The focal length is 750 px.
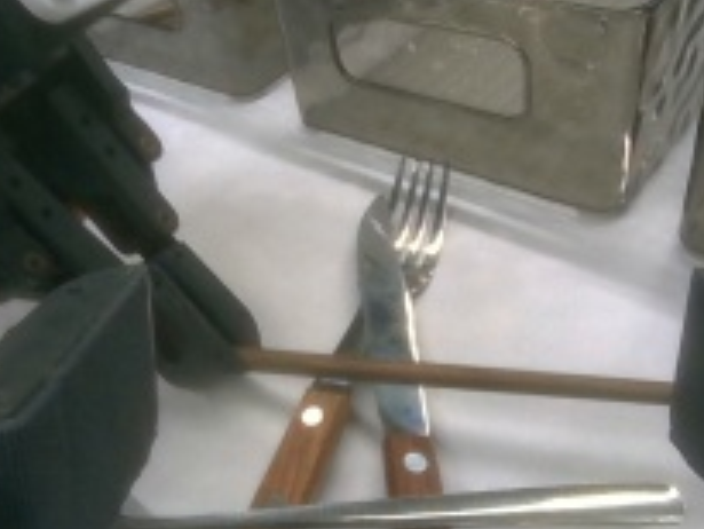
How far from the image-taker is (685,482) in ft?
0.610

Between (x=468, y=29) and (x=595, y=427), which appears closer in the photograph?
(x=595, y=427)

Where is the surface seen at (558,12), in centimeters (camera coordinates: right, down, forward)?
(6.1, -7.5, 22.0)

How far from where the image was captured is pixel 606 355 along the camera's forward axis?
0.717ft

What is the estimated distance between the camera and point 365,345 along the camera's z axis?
223 millimetres

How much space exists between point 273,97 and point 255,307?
14.2 cm

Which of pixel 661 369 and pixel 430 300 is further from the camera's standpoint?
pixel 430 300

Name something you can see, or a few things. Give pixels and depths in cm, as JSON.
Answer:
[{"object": "spoon handle", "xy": [410, 510], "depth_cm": 17.2}]

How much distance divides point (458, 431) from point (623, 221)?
103mm

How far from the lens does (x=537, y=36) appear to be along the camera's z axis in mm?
230

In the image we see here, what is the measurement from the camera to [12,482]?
6.3cm

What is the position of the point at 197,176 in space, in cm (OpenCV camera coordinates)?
(-6.6, -3.8, 31.9)

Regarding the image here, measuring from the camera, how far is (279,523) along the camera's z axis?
177 mm

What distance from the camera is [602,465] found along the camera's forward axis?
0.193 m

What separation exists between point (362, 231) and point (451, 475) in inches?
3.77

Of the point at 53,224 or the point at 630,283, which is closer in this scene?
the point at 53,224

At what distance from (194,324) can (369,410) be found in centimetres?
5.5

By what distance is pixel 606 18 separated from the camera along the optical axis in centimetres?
21.3
